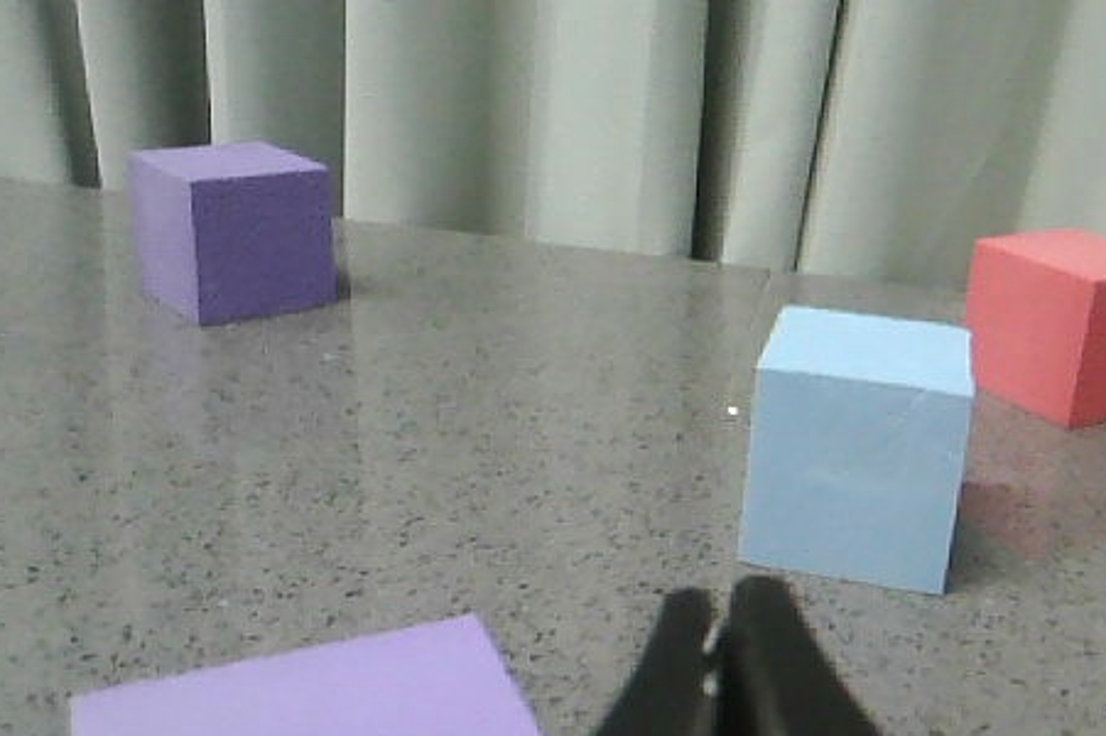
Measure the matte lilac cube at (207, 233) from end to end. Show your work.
Actual span ≈ 8.2 cm
Edge pixels: (134, 240), (330, 224)
Apparent span = √((330 - 134)² + (240 - 224)²) = 197 px
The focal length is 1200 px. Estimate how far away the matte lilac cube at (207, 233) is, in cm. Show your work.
Depth = focal length × actual span / apparent span = 1200 × 8.2 / 197 = 49.9 cm
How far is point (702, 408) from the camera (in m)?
0.46
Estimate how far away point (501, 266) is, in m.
0.61
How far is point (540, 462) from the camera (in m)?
0.40
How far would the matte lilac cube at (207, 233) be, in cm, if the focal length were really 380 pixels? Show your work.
Depth = focal length × actual span / apparent span = 380 × 8.2 / 197 = 15.8 cm
